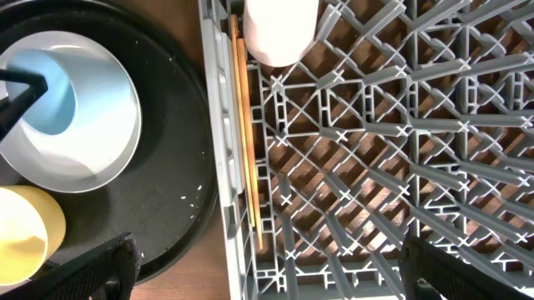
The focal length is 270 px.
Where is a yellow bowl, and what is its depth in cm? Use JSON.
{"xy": [37, 245], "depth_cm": 35.5}
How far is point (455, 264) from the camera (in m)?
0.070
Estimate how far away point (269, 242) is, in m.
0.342
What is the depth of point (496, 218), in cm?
28.2
